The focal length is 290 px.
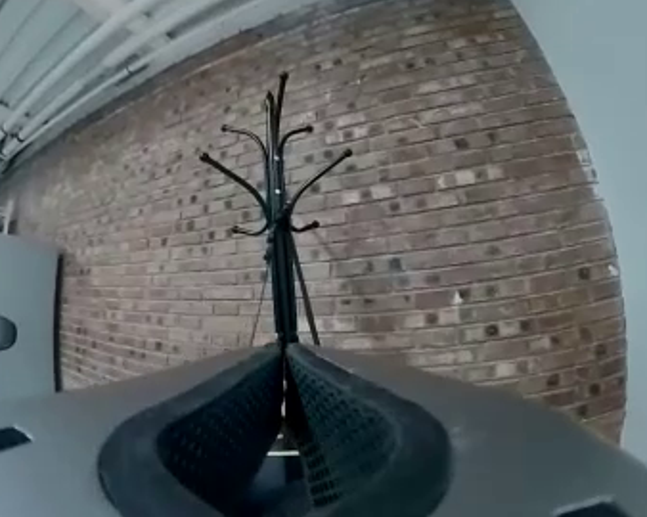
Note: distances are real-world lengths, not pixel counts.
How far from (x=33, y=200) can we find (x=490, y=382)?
321.8 centimetres

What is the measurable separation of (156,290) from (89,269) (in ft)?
2.021

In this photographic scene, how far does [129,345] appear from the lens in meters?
1.209

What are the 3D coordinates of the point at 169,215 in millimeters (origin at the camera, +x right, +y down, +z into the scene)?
(-703, -179, 1193)

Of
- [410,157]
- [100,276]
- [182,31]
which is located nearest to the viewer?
[410,157]

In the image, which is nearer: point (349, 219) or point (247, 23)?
point (349, 219)

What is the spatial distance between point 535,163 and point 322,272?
774 mm

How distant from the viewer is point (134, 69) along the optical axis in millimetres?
1249

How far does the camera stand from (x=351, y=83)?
0.992m

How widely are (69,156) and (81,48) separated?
37.02 inches

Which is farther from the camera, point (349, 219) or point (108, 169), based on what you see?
point (108, 169)

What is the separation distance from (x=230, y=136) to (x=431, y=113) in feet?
2.703

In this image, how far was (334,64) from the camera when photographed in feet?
3.347

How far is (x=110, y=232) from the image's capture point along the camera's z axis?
131.9 centimetres

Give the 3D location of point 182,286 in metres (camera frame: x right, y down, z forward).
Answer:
(-0.583, 0.133, 1.135)

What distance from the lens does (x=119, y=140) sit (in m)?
1.388

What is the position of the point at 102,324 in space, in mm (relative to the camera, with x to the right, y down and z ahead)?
(-1142, 401, 1282)

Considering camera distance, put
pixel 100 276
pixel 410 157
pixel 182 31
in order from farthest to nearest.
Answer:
pixel 100 276 → pixel 182 31 → pixel 410 157

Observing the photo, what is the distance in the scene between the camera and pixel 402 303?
893 millimetres

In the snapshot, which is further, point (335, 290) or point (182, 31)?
point (182, 31)

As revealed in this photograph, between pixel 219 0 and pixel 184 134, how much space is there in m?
0.683

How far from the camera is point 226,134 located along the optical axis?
1140 mm

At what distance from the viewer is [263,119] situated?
1.090m
